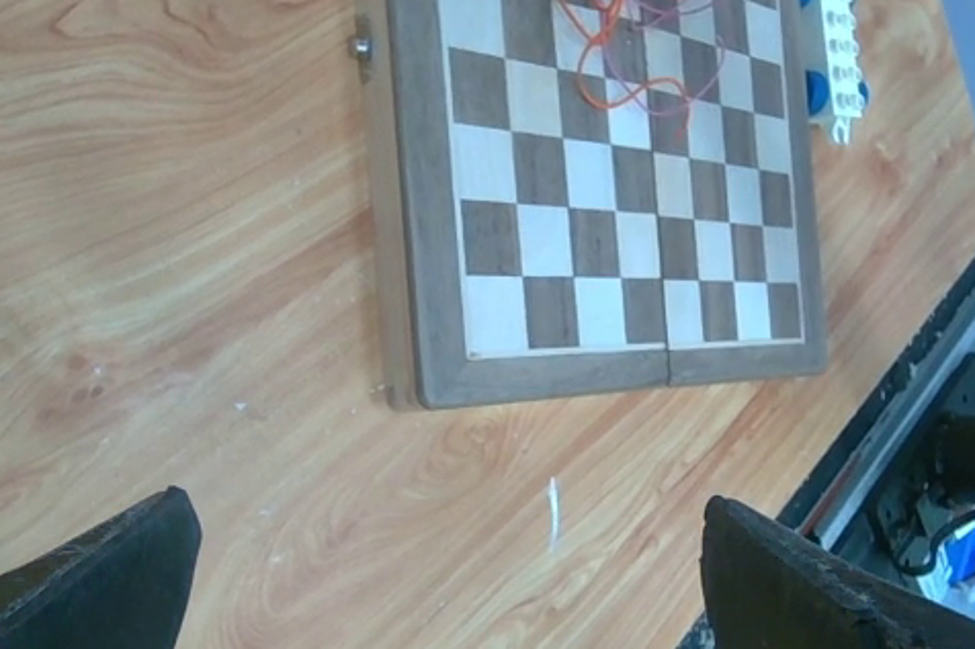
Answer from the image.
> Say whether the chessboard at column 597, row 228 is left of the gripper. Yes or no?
no
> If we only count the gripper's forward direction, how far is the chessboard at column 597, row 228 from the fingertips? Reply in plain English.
0.235 m forward.
